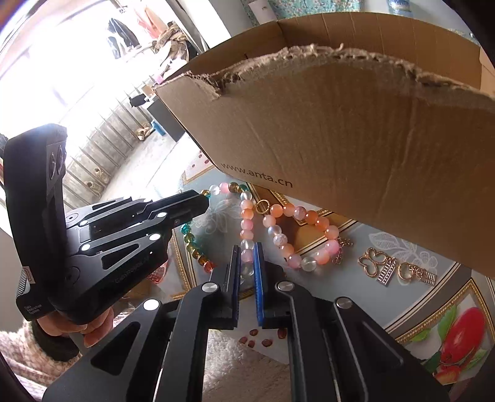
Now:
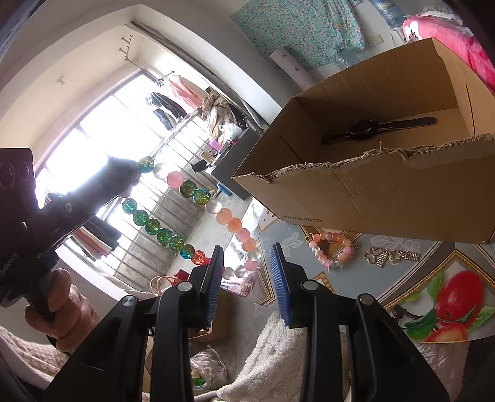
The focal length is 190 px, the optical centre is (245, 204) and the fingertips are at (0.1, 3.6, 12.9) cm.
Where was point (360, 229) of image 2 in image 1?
[354, 214]
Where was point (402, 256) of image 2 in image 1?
[415, 274]
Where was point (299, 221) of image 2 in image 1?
[250, 177]
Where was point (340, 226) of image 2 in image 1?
[321, 200]
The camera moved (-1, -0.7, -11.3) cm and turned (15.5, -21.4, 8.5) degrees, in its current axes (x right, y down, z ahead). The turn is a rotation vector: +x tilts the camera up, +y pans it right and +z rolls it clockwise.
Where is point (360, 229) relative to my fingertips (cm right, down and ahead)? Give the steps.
In image 1: (354, 214)
Lens distortion: noticeable, but triangulation still works here
With the camera's turn undone = (354, 214) rotated by (-15.5, 21.4, -8.5) degrees = (498, 252)
Disparity in x = 498 - 360 = 138 px
Pixels from centre = 498 - 245 = 253 px
Depth = (focal length · move right - pixels from centre · move ahead) / disparity = (190 · (-1) - 253 · (-11.3)) / 138 = (-190 - (-2858.9)) / 138 = 2668.9 / 138 = 19.3 cm
Right of the camera ≈ 13.5 cm
Down from the camera ≈ 3.0 cm
From the fingertips = (right, down, depth) - fingertips = (13.5, 3.0, 19.3) - (0.1, 3.6, 12.9) = (13.4, -0.6, 6.4) cm
Between the fingers? no
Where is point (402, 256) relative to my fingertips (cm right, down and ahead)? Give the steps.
In image 1: (415, 274)
Lens distortion: too large to triangulate
Depth ≈ 13.8 cm
Right of the camera ≈ 15.8 cm
Down from the camera ≈ 5.3 cm
From the fingertips = (right, down, depth) - fingertips = (15.8, 5.3, 13.8) - (0.1, 3.6, 12.9) = (15.7, 1.7, 0.9) cm
Between the fingers? no
